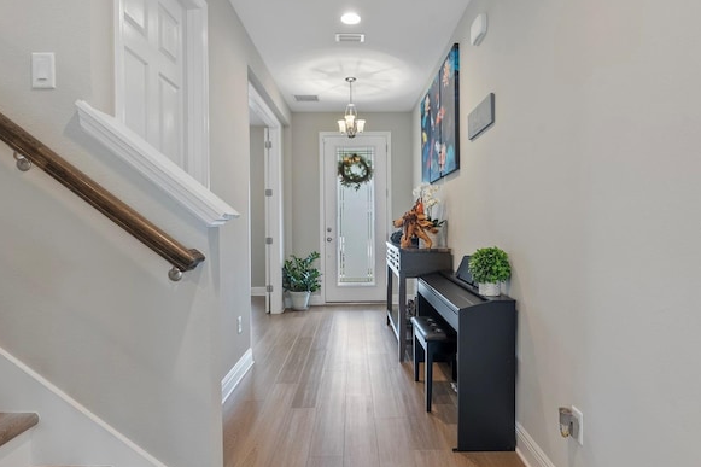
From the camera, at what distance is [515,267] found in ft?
6.49

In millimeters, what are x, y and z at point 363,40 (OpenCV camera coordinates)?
(115, -1624, 3332)

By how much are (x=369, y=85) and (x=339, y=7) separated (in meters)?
1.62

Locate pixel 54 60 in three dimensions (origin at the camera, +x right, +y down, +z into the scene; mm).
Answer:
(-991, -580, 1359)

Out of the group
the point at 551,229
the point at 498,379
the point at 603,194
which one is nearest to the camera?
the point at 603,194

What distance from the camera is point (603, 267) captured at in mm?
1274

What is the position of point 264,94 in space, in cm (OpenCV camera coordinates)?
(-85, -138, 397)

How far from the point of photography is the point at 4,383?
4.41ft

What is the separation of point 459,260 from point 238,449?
2012 millimetres

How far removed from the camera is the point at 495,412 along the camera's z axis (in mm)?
1957

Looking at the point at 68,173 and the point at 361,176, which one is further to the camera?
the point at 361,176

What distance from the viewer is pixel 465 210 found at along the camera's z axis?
2.94 metres

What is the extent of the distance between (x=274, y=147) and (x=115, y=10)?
361 centimetres

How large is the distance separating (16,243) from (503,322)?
2.00 meters

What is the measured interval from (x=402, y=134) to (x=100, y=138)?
4608 millimetres

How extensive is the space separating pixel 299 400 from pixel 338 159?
11.8 feet

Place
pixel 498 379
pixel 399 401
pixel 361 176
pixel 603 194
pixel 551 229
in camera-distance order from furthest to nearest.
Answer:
pixel 361 176 → pixel 399 401 → pixel 498 379 → pixel 551 229 → pixel 603 194

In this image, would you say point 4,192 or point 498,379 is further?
point 498,379

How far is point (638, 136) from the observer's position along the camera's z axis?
1104mm

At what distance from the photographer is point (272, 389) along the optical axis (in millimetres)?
2762

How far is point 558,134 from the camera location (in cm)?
155

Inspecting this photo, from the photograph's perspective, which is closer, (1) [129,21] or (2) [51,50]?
(2) [51,50]

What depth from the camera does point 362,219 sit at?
18.2 feet
